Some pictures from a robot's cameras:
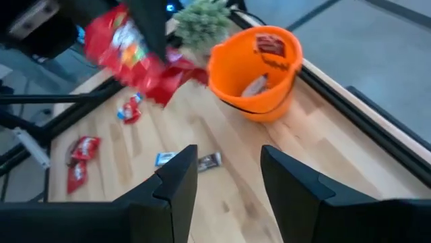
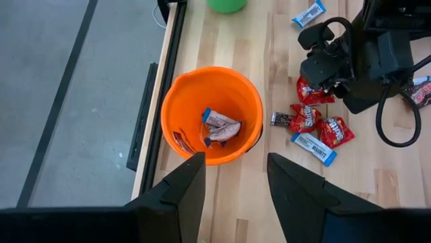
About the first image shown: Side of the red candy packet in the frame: left.
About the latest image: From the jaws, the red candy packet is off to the right as seen in the photo.
